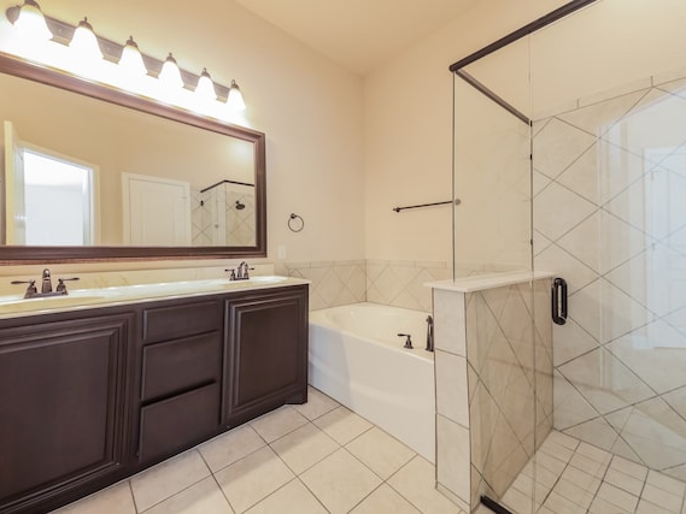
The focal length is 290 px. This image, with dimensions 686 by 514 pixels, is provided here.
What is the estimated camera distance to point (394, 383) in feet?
5.30

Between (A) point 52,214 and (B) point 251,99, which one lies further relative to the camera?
(B) point 251,99

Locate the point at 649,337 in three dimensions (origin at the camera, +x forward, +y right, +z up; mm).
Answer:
(1512, 1537, -408)

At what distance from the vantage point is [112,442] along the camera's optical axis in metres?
1.18

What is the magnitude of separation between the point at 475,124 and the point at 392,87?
1.31 meters

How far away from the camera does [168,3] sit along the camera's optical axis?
1733mm

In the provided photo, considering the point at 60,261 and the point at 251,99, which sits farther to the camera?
the point at 251,99

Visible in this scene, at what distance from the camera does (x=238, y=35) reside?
2051 millimetres

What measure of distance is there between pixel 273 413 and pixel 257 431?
177 mm

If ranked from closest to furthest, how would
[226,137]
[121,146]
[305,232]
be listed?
1. [121,146]
2. [226,137]
3. [305,232]

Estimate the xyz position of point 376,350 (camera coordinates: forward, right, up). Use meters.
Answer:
(1.72, 0.19, -0.56)

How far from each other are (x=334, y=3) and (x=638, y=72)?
187 centimetres

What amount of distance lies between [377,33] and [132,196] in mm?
2230

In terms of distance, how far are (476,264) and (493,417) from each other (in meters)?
0.72

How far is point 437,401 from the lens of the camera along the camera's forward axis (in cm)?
127

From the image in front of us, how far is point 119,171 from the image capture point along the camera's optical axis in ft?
5.21

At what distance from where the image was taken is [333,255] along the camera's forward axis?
2686mm

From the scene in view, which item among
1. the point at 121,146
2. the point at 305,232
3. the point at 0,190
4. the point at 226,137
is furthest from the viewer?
the point at 305,232

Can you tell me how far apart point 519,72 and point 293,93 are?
1.63m

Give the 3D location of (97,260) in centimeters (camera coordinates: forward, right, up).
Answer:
(148, -133, -2)

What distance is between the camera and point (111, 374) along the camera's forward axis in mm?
1176

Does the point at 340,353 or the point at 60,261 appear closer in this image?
the point at 60,261

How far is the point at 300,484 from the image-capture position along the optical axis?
128cm
